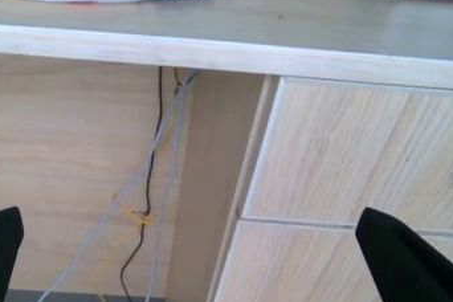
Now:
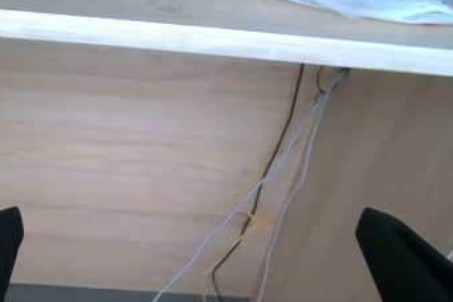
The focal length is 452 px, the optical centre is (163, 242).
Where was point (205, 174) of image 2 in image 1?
[91, 171]
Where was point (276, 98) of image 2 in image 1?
[144, 91]
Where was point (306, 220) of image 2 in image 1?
[182, 219]
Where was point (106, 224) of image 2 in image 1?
hidden
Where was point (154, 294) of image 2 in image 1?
[67, 295]
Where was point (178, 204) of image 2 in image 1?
[71, 203]
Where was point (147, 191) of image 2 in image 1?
[36, 190]
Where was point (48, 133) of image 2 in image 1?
out of view
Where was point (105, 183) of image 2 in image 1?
out of view
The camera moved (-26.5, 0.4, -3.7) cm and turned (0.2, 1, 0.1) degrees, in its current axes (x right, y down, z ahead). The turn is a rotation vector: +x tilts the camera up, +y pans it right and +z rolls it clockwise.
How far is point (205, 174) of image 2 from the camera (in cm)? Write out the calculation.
In image 1: (91, 171)
Lens distortion: small
Without the rotation = (91, 171) rotated by (-0.2, -1, -0.1) degrees = (83, 173)
Parallax in x = 83 - 205 = -122 px
Pixels from centre = 83 - 163 = -80 px
Depth = (focal length × move right - pixels from centre × move ahead) / parallax = (452 × (-26.5) - (-80) × (-3.7)) / (-122) = (-11978 - 296) / (-122) = -12274 / (-122) = 100.6 cm
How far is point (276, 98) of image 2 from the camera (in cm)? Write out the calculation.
In image 1: (144, 91)
Lens distortion: small
Without the rotation = (144, 91) rotated by (-0.2, -1, -0.1) degrees = (136, 93)
Parallax in x = 136 - 276 = -140 px
Pixels from centre = 136 - 163 = -27 px
Depth = (focal length × move right - pixels from centre × move ahead) / parallax = (452 × (-26.5) - (-27) × (-3.7)) / (-140) = (-11978 - 99.9) / (-140) = -12077.9 / (-140) = 86.3 cm
